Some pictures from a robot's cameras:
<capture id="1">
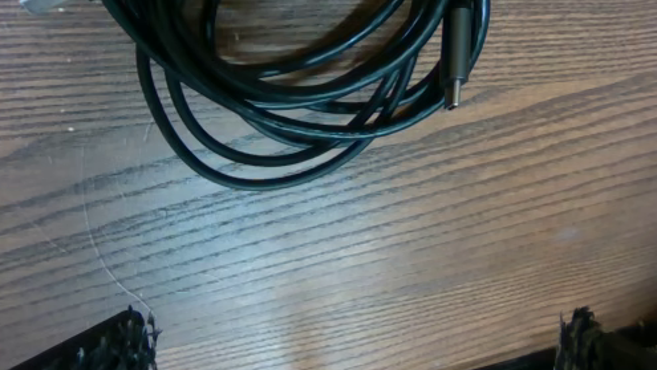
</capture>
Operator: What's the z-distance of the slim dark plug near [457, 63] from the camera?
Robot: 12.0 cm
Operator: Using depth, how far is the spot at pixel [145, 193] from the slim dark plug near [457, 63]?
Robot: 13.2 cm
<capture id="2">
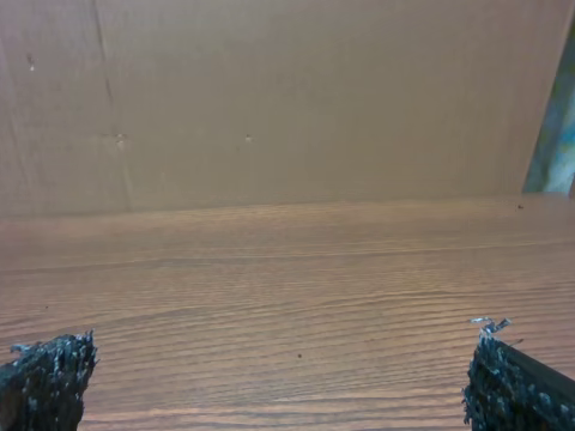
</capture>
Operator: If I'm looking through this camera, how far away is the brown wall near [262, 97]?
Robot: 57.2 cm
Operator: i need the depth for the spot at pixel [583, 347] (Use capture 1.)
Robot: 8.8 cm
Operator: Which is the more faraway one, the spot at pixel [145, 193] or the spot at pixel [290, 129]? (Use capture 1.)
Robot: The spot at pixel [145, 193]
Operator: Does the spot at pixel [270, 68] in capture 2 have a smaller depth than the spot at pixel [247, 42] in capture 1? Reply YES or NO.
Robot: NO
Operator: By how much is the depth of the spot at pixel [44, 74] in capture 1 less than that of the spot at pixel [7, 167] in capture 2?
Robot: 42.4 cm
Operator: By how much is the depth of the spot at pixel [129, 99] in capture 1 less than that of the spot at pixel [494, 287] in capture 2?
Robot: 26.4 cm
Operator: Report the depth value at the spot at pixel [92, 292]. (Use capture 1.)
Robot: 20.1 cm
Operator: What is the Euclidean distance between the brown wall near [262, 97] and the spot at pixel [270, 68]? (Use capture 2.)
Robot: 4.2 cm
